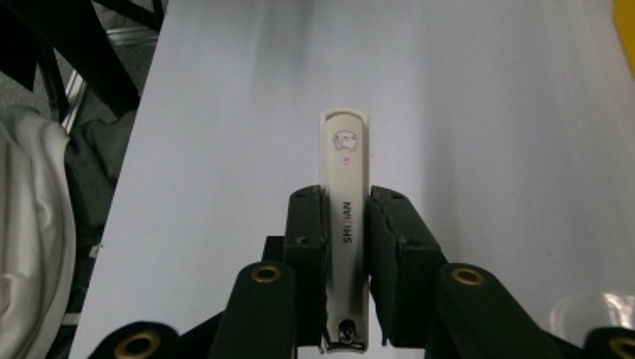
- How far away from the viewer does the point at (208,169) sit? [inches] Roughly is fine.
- Close to 9 in.
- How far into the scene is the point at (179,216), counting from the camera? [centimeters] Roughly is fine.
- I'd say 23 cm.
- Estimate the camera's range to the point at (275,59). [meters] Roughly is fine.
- That's 0.27 m.
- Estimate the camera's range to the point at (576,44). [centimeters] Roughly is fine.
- The point at (576,44) sits about 23 cm away.
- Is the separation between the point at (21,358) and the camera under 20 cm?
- Nope.
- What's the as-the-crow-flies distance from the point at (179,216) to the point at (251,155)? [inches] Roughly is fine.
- Estimated: 2 in.
